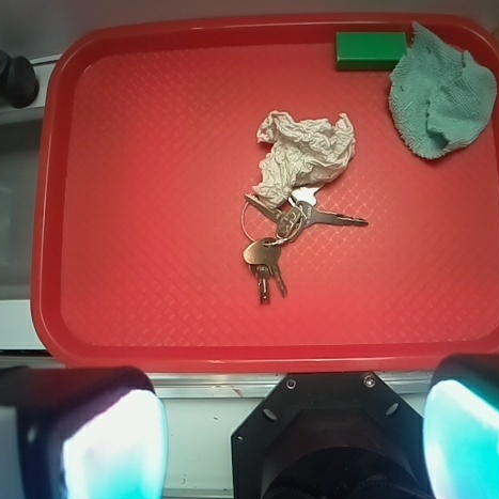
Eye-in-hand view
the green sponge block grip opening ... 35 mm
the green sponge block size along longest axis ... 61 mm
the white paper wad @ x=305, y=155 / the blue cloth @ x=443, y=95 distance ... 134 mm
